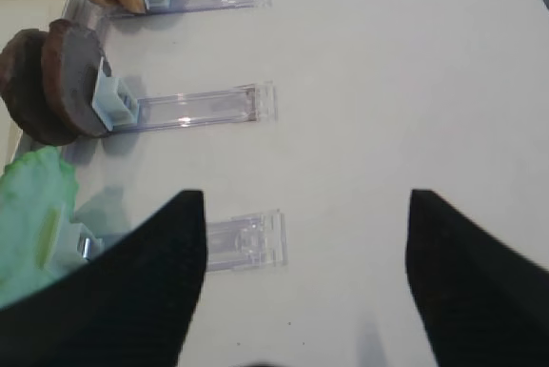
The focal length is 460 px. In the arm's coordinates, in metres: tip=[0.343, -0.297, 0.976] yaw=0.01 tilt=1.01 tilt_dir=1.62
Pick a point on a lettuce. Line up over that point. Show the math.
Lettuce: at (33, 206)
Going straight down, the gripper lands at: (326, 360)
Gap right in the picture ≈ -0.171 m
Gap up in the picture ≈ 0.075 m
Picture right, in the arm's axes = (cos(yaw), sin(yaw)) = (cos(0.01), sin(0.01)) = (1.000, 0.010)
Picture up, in the arm's axes = (-sin(yaw), cos(yaw)) = (-0.010, 1.000)
Move = gap right · picture right + gap up · picture up = -0.171 · (1.000, 0.010) + 0.075 · (-0.010, 1.000) = (-0.172, 0.073) m
New position = tip + move = (0.343, -0.297) + (-0.172, 0.073) = (0.171, -0.224) m
Length of the move = √((-0.172)² + 0.073²) = 0.187 m
Lined up to begin with (within 0.02 m)? 0.187 ≥ 0.02, so no
